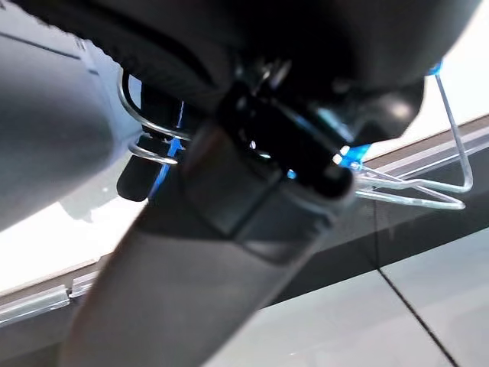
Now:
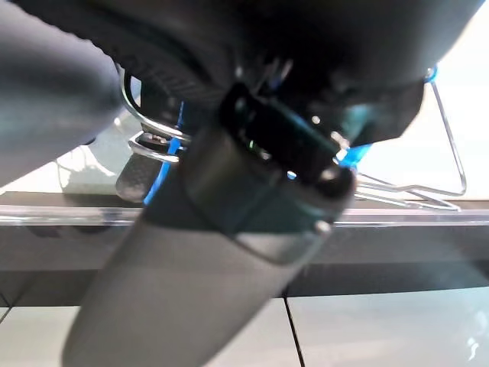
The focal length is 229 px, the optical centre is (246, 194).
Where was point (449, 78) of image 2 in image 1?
out of view
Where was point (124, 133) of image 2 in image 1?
hidden
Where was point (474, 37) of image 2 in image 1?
out of view
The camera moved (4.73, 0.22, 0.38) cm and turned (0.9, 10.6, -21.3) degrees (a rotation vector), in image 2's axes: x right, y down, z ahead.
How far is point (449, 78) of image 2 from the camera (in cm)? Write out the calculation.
In image 1: out of view, so can't triangulate
Depth by eye ~ 54.6 cm
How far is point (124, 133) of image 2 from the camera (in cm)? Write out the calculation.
In image 1: hidden, so can't triangulate
Depth by eye ~ 53.3 cm
